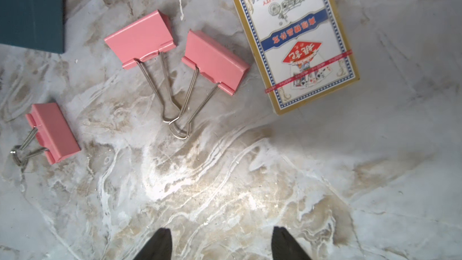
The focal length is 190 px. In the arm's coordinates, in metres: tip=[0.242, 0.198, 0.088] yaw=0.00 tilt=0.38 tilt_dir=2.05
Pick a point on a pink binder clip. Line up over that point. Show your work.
Pink binder clip: pixel (51, 131)
Spot straight below the gripper: (239, 179)
Error right in the image: about -0.171 m
Error up in the image: about 0.037 m
Image right, in the arm's axes = (cos(yaw), sin(yaw)) = (cos(0.00), sin(0.00)) = (1.000, 0.000)
Image up, in the arm's axes = (-sin(yaw), cos(yaw)) = (0.000, 1.000)
Move = error right * image right + error up * image up = -0.171 * (1.000, 0.000) + 0.037 * (0.000, 1.000) = (-0.171, 0.037) m
New position = tip + move = (0.242, 0.198) + (-0.171, 0.037) = (0.071, 0.235) m
Length of the move = sqrt((-0.171)^2 + 0.037^2) = 0.175 m
Lined up before moving (within 0.02 m)? 0.175 >= 0.02, so no
